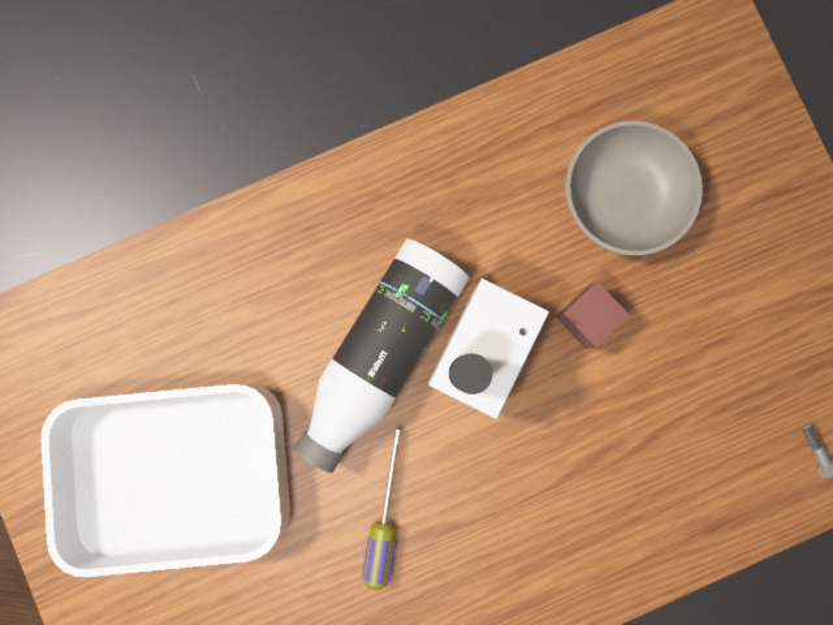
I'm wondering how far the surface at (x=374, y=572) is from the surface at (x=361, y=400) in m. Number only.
0.117

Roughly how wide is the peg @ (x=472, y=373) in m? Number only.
0.022

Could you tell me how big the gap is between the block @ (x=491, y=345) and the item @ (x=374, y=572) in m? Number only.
0.036

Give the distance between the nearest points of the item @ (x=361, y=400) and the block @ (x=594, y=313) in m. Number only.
0.065

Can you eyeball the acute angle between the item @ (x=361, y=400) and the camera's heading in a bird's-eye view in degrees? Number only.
33

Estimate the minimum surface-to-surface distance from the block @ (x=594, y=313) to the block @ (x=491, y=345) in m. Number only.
0.016

